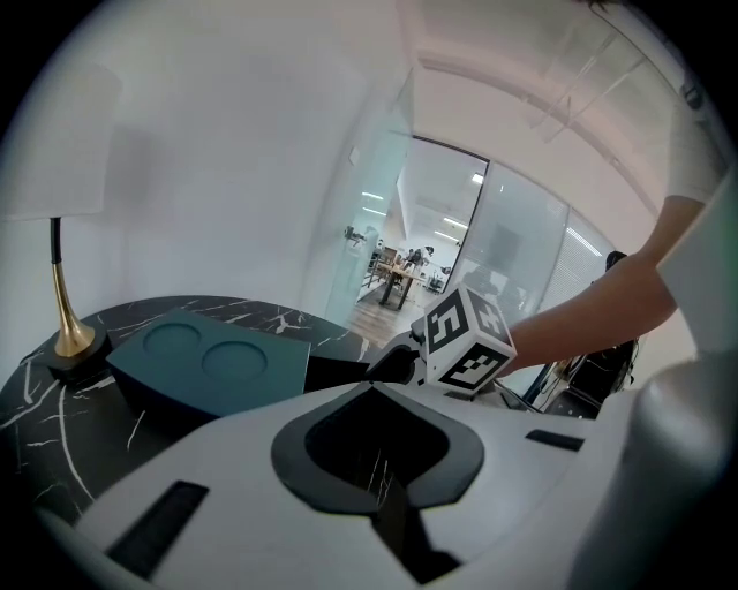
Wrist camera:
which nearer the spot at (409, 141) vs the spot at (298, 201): the spot at (298, 201)
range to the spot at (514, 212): 56.1 inches
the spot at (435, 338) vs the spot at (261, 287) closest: the spot at (435, 338)
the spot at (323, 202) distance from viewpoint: 32.0 inches
